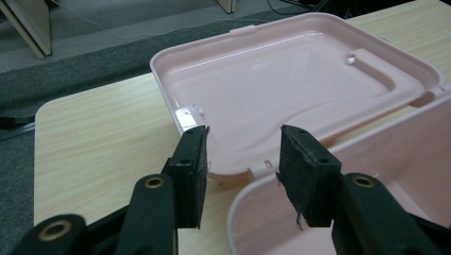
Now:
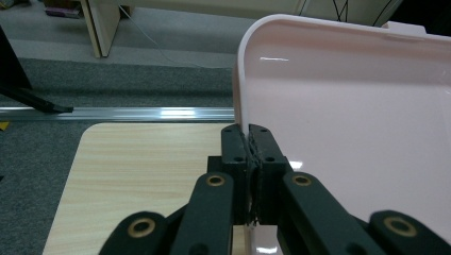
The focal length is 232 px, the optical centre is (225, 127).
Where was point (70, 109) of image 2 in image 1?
[35, 118]
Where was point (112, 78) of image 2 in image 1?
[65, 74]
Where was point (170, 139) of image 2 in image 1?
[124, 95]
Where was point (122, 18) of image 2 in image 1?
[52, 8]
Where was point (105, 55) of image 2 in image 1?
[49, 53]
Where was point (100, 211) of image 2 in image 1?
[76, 172]
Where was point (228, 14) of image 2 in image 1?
out of view
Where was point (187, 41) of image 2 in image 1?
[131, 14]
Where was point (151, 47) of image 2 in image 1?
[95, 30]
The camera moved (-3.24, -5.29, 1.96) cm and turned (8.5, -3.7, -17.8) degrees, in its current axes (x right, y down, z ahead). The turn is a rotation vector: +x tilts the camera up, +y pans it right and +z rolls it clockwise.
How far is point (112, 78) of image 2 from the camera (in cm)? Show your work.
Match in image 1: (65, 74)
Lens distortion: small
With the camera's turn undone = (65, 74) rotated by (-8.5, 3.7, 17.8) degrees = (108, 70)
Parallax in y = 70 - 78 = -8 px, too small to triangulate
Depth ≈ 132.2 cm
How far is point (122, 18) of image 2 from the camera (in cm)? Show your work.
Match in image 1: (52, 8)
Lens distortion: small
With the camera's turn undone = (52, 8) rotated by (-8.5, 3.7, 17.8) degrees = (120, 13)
Parallax in y = 13 - 18 = -5 px, too small to triangulate
Depth ≈ 179.2 cm
